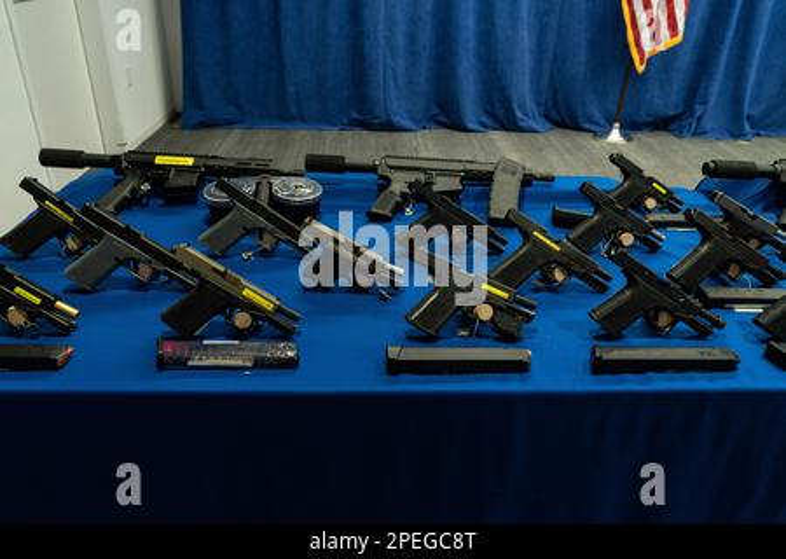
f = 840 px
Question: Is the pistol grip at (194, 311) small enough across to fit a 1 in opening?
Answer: no

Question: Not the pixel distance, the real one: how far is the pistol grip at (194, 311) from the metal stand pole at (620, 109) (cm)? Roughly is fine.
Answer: 253 cm

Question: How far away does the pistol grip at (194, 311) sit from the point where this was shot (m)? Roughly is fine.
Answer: 1.28 m

